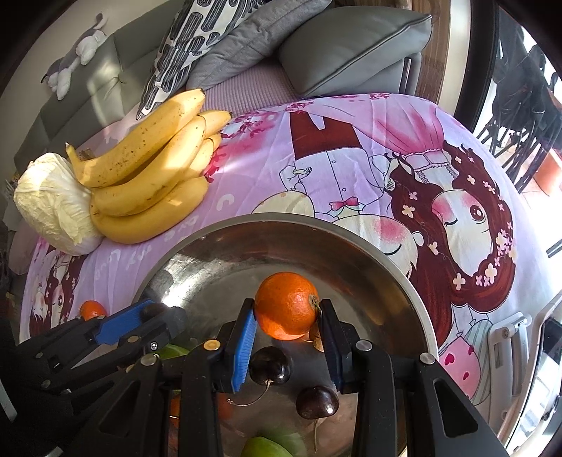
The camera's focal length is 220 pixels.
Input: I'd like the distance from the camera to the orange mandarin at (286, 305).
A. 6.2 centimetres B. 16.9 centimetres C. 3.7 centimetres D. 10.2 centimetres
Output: D
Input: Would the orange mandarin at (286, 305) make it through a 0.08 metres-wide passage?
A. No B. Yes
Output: B
